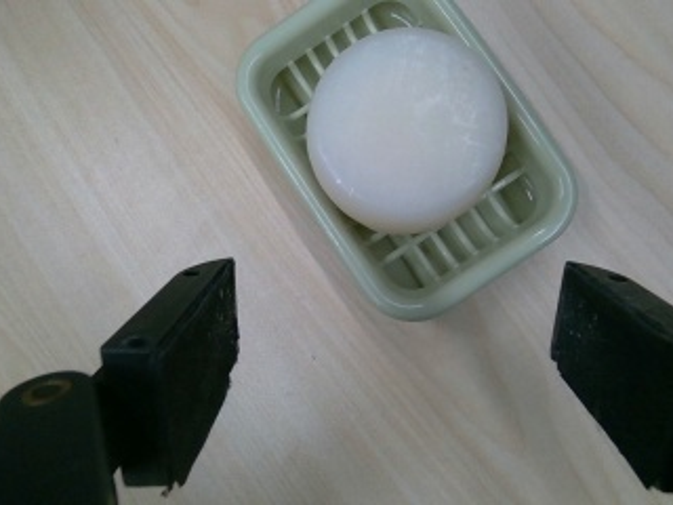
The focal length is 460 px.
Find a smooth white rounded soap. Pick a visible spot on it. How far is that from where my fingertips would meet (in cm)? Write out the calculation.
Where the fingertips would meet: pixel (386, 278), depth ≈ 11.2 cm
Smooth white rounded soap: pixel (409, 123), depth ≈ 14.2 cm
Forward = object depth − fingertip depth = 14.2 − 11.2 = 3.0 cm
Right of the fingertips ≈ 0.9 cm
Down from the fingertips ≈ -4.7 cm
Distance = √(forward² + right² + down²) = √(3.0² + 0.9² + (-4.7)²) = 5.6 cm
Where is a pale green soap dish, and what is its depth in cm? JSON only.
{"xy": [417, 272], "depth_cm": 17.8}
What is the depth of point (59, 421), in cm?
5.7
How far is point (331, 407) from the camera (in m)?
0.20
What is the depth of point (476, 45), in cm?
16.3
